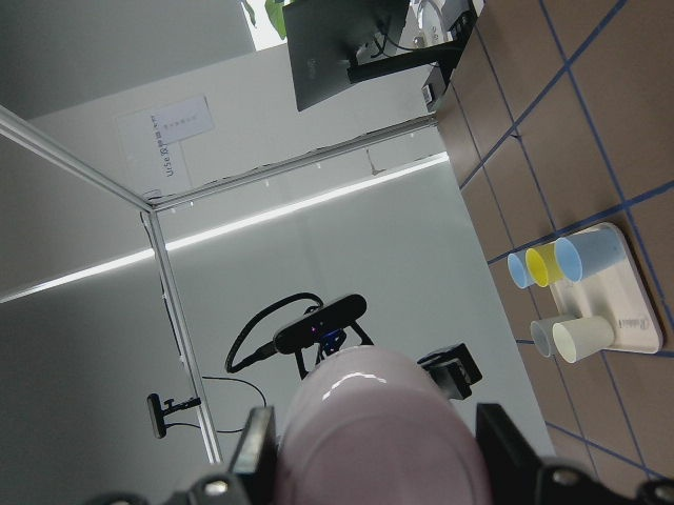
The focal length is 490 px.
[request] Estimate depth: the surface at (504, 187).
[reply] roughly 1151 mm
[request] What is the distance between the camera and the surface at (365, 57)?
[reply] roughly 1476 mm
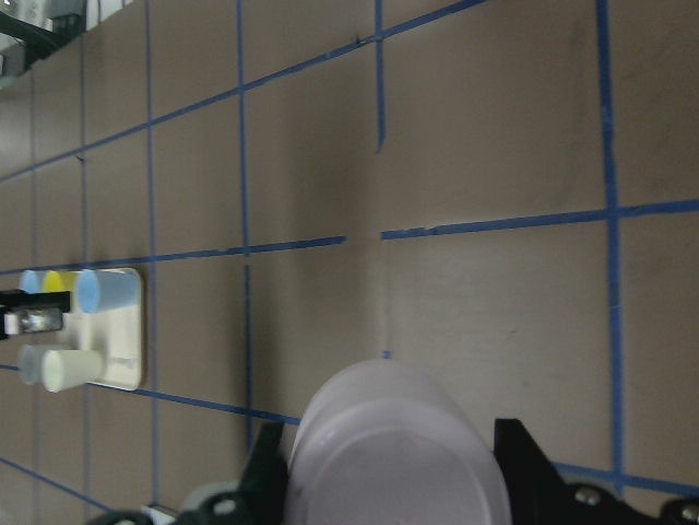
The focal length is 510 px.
[request] Estimate depth: the surface at (20, 173).
[reply] roughly 1208 mm
[request] What is the distance between the camera and the surface at (622, 418)?
[reply] roughly 459 mm
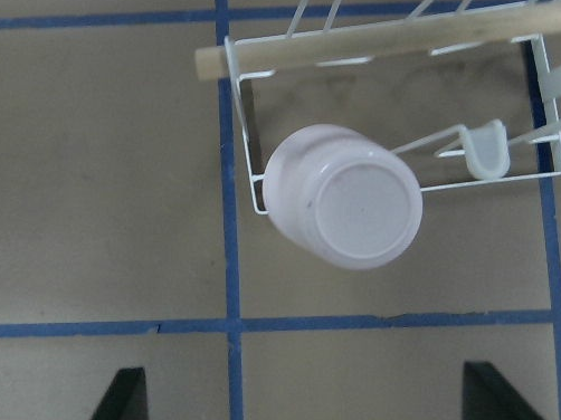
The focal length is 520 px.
[request] Estimate depth: the surface at (193, 151).
[reply] roughly 392 mm
[request] What is the distance between the camera and the surface at (534, 279)?
[reply] roughly 393 mm
